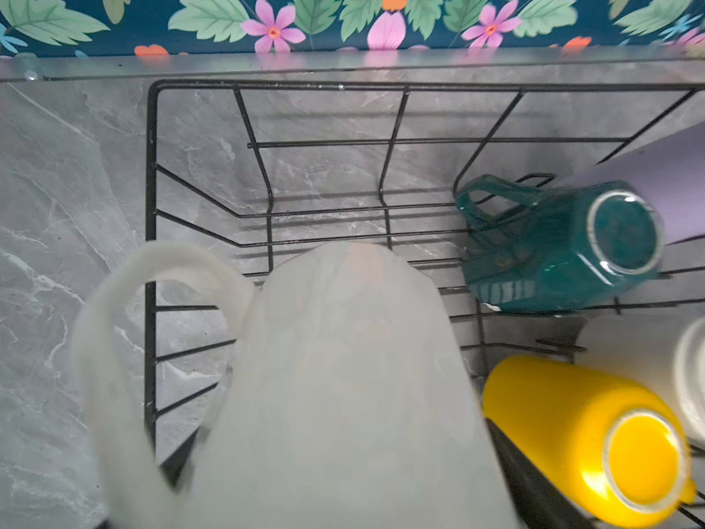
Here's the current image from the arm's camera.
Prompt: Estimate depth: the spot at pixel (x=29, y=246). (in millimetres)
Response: ~260 millimetres.

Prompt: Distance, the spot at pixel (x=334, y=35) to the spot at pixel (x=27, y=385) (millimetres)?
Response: ~426 millimetres.

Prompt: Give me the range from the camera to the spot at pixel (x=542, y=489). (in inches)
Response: ~3 inches.

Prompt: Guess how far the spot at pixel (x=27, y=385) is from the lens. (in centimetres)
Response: ~24 centimetres.

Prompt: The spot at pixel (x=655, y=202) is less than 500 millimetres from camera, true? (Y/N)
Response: Y.

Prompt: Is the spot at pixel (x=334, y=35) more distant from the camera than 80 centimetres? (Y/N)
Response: N.

